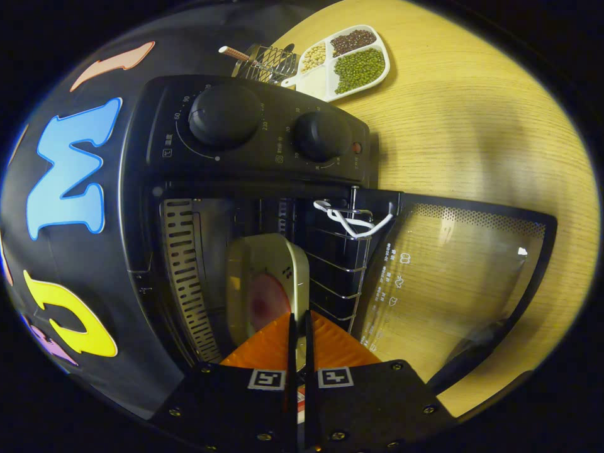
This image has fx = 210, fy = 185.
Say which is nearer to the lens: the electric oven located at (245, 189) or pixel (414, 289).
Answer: electric oven located at (245, 189)
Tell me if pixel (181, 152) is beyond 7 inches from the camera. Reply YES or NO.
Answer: NO
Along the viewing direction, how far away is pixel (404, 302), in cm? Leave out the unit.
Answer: 15.3
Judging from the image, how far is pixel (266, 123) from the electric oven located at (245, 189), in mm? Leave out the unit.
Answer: 45
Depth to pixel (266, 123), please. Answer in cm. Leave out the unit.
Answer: 9.8
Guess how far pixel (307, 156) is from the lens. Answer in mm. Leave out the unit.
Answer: 118
